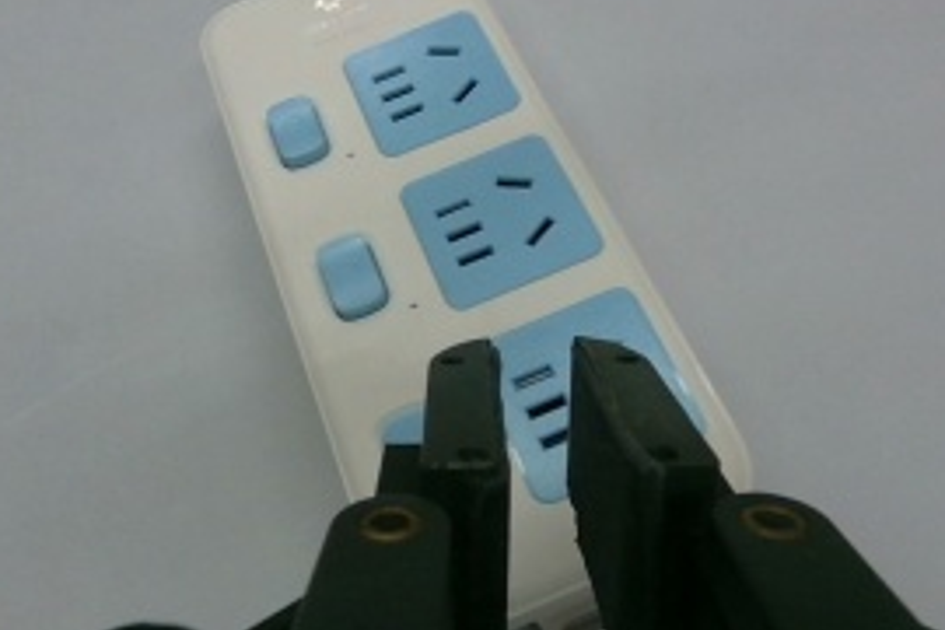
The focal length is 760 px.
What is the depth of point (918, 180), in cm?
18.6
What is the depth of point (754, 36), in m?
0.210
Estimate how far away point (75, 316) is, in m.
0.198
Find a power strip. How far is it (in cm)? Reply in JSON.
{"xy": [442, 236], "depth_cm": 16.0}
